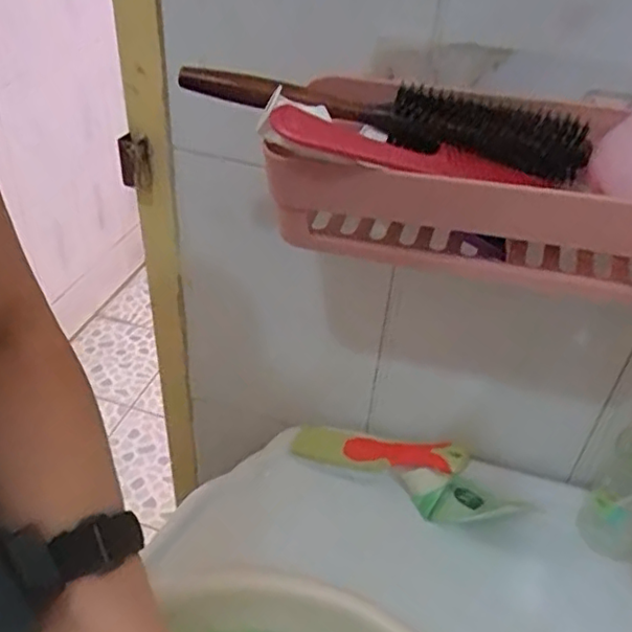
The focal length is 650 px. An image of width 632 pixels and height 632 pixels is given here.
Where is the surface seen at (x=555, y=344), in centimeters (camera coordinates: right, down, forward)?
(17.7, 2.1, 48.5)

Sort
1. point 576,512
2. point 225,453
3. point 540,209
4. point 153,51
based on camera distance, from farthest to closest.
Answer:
point 225,453, point 576,512, point 153,51, point 540,209

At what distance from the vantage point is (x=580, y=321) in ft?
1.434

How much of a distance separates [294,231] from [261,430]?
14.02 inches

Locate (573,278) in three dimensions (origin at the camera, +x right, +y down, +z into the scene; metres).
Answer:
(0.155, -0.022, 0.393)

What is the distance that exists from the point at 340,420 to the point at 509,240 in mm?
338

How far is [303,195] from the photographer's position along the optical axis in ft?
1.263

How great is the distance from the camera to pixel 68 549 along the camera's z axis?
0.309 m

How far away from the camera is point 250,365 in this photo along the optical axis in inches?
26.55

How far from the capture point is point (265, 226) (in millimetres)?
568

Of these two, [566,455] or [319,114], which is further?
[566,455]

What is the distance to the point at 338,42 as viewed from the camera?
0.478 m

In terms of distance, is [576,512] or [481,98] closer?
[481,98]

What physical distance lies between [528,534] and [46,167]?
20.52 inches

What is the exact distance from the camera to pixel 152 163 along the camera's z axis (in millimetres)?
572

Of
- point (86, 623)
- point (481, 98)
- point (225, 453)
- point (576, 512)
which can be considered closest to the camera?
point (86, 623)

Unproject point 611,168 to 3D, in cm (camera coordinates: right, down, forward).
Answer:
(17.6, -8.8, 38.9)

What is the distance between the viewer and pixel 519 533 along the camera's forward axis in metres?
0.560

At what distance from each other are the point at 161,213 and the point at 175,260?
0.047 meters

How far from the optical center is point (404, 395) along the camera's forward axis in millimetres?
635

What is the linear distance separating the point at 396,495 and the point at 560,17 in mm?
399

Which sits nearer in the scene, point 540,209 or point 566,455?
point 540,209

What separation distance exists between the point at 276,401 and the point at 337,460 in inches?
4.99
